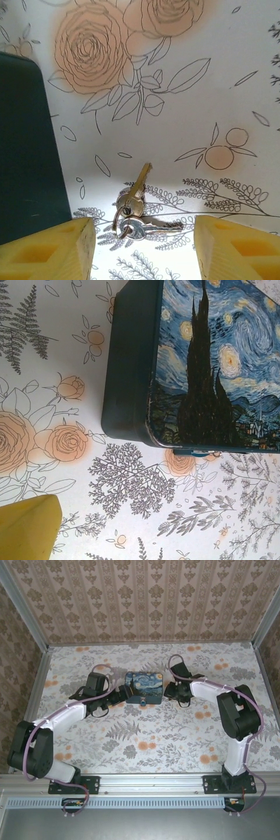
How far is the Starry Night tin at (231, 362) displaced sideways from the gripper fingers? Answer: 41 mm right
To aim the TCP right at the Starry Night tin at (231, 362), is that up or down in the image? Answer: Up
tcp to the Starry Night tin at (231, 362) along the approach axis, how far Answer: 87 mm
